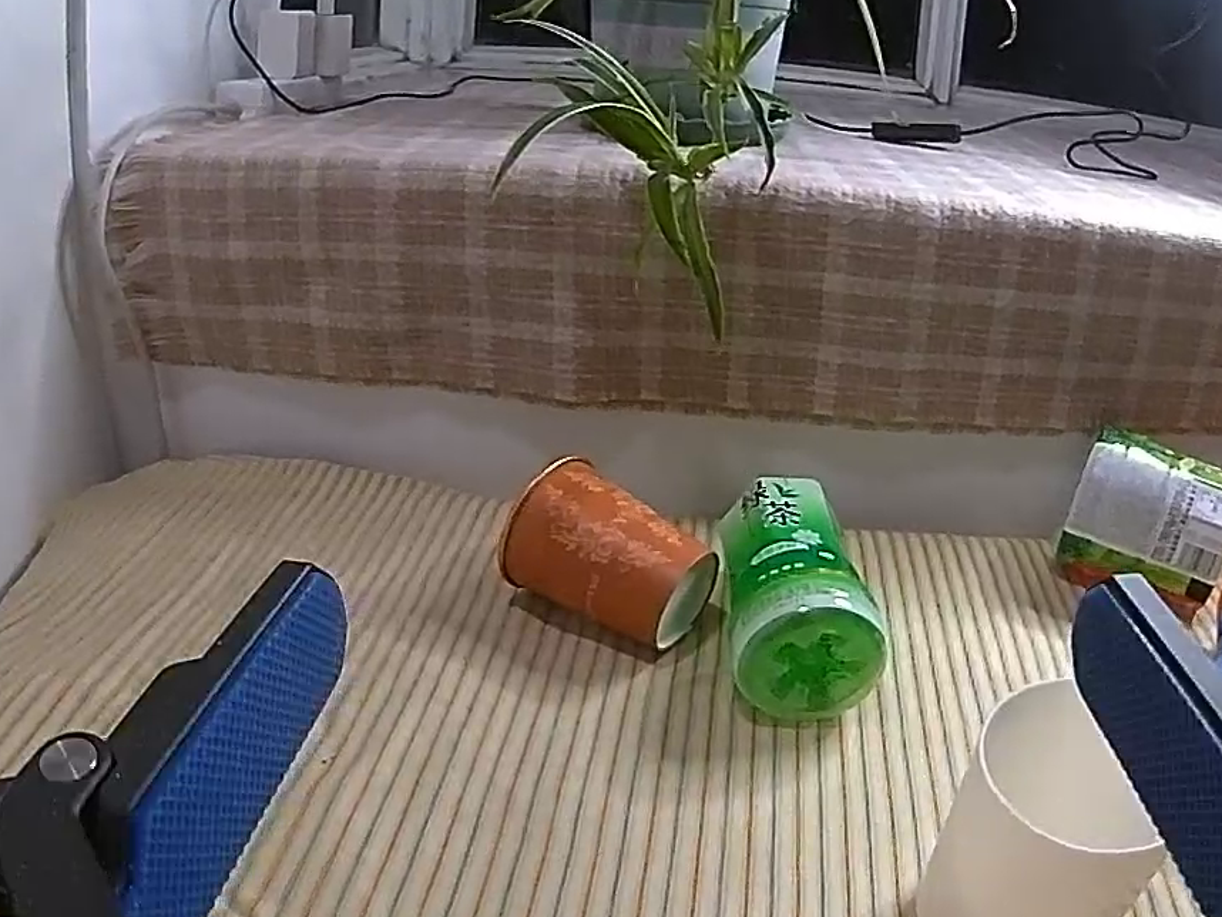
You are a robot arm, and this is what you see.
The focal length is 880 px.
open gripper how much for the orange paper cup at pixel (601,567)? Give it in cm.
Approximately 6.3 cm

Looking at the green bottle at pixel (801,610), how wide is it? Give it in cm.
Approximately 6.1 cm

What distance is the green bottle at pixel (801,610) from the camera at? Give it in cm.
Approximately 33.2 cm

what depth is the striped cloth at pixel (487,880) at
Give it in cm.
Approximately 26.0 cm

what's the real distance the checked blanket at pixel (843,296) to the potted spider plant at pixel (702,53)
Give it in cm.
Approximately 14.9 cm

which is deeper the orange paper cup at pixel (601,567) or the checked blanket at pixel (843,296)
The checked blanket

